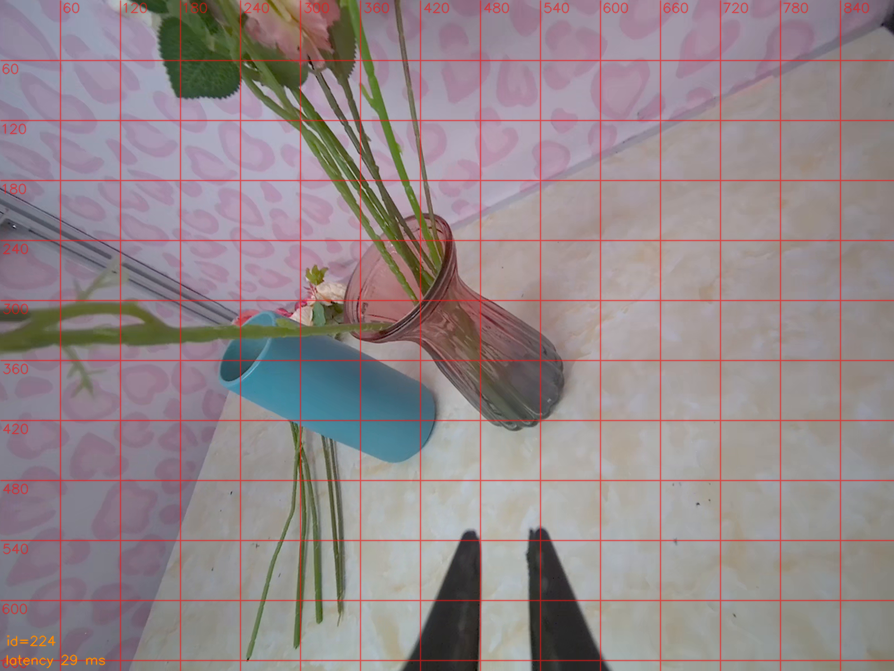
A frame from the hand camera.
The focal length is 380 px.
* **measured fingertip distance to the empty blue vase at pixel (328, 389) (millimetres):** 300
